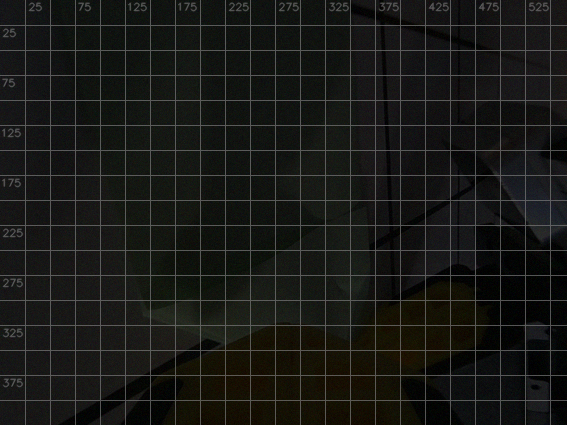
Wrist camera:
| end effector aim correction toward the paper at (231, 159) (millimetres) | left by 16; up by 42 |
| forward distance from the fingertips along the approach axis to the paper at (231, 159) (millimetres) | 28 |
